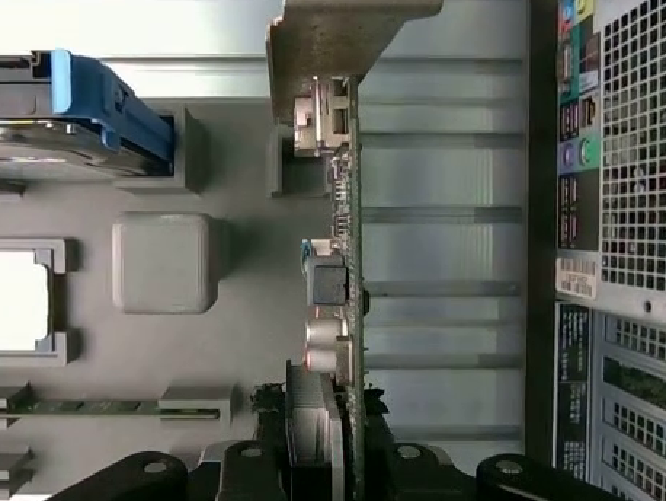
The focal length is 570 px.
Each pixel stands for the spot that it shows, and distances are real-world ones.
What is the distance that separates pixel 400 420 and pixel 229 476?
9.07 inches

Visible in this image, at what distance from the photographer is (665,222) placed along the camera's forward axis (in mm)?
222

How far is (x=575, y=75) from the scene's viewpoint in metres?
0.280

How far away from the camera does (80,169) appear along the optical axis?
228 mm

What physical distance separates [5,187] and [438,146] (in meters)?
0.223

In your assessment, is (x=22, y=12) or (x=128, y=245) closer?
(x=128, y=245)

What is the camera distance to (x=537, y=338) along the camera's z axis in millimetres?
303

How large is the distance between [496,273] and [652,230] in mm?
94

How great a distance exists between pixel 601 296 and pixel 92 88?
22.3 cm

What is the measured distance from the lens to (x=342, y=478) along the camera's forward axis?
114mm

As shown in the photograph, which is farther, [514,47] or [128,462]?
[514,47]

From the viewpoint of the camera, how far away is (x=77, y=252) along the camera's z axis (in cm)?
29.1

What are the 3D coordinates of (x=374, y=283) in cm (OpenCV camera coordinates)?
(2.2, 1.7, 31.1)

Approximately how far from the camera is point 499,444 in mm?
318

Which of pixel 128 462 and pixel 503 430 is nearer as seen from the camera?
pixel 128 462

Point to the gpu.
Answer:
(346, 249)

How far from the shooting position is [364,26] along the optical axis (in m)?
0.097

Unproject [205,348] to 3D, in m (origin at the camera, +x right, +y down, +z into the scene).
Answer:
(-0.067, 0.052, 0.299)
